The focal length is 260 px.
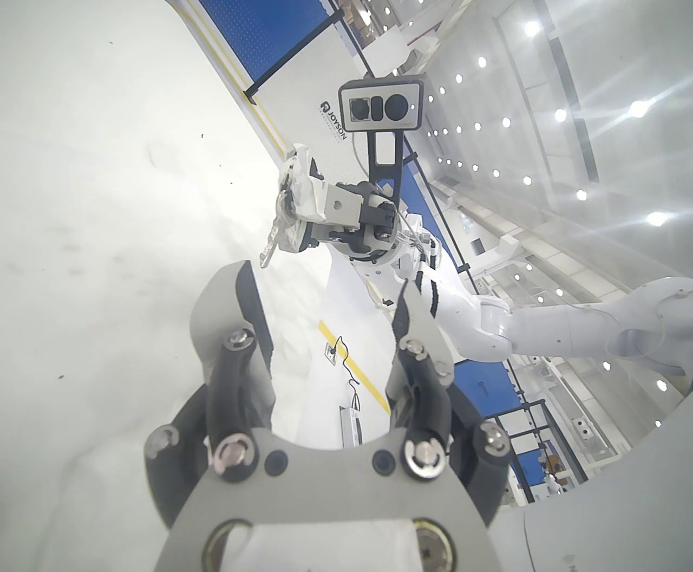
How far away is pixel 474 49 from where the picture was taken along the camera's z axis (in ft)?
15.836

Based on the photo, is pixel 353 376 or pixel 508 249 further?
pixel 508 249

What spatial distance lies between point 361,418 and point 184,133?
181.4 cm

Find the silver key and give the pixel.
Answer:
(273, 235)

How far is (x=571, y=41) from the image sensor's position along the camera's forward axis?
3339 millimetres

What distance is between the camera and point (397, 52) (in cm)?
495.0

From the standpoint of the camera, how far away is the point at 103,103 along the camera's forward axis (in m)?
0.222

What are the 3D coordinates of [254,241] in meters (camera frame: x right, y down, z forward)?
(-0.114, -0.062, 0.360)

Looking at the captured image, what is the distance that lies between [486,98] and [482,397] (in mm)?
6058

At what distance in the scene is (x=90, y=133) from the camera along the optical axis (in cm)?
19.9

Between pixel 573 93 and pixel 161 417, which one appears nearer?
pixel 161 417

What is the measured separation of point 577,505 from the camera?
0.938 ft

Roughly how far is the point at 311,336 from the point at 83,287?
279 millimetres

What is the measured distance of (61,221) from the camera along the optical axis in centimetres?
15.6

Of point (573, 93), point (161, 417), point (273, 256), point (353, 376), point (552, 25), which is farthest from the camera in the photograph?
point (573, 93)

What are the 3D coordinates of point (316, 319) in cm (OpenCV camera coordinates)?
(-3.2, 5.6, 43.4)

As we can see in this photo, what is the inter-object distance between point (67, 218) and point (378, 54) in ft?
21.977

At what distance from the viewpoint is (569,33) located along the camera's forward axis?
330.9cm
